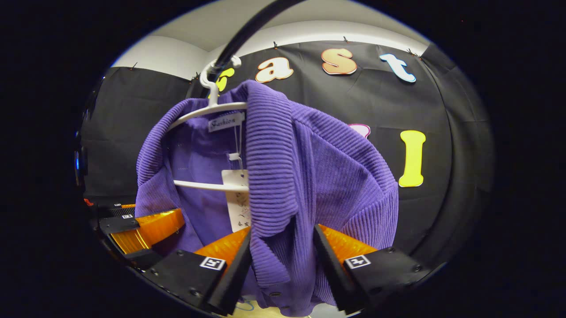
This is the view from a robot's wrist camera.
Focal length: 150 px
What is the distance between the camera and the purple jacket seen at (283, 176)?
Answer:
About 96mm
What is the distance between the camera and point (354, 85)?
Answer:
About 519mm
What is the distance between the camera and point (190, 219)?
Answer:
About 161mm
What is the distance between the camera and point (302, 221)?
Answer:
About 100mm
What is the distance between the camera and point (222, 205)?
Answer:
About 153mm
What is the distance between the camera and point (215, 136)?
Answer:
About 148mm
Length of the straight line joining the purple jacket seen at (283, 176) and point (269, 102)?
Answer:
About 64mm
